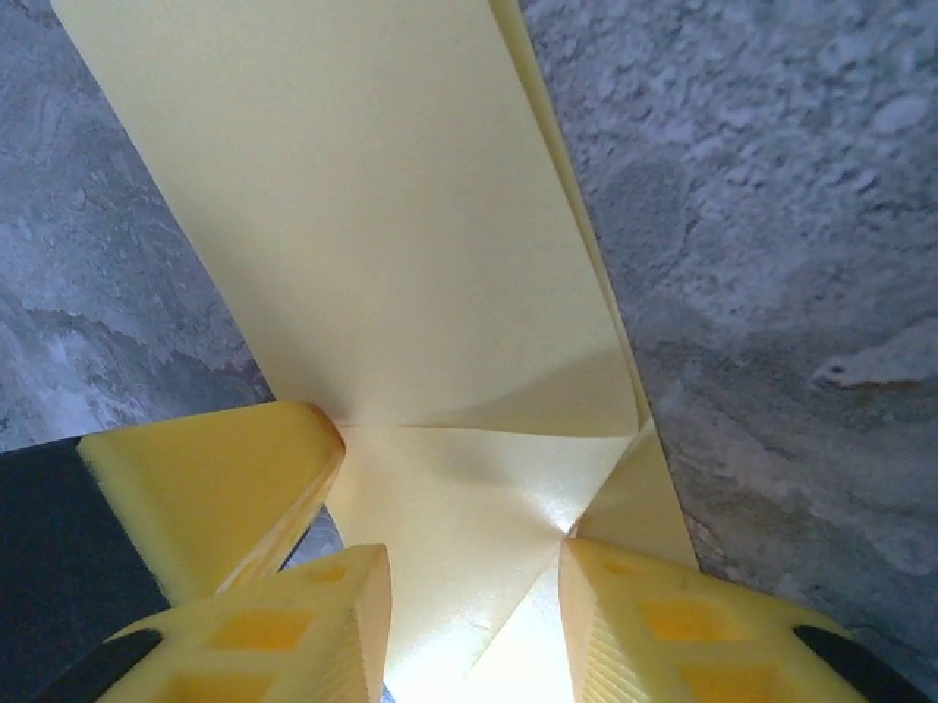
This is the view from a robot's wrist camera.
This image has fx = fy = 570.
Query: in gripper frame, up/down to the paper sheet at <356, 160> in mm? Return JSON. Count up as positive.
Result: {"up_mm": 61}
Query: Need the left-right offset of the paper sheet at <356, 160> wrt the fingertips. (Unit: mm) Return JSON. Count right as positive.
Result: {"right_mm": -18}
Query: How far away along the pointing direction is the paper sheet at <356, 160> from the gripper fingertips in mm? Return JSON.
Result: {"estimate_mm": 21}
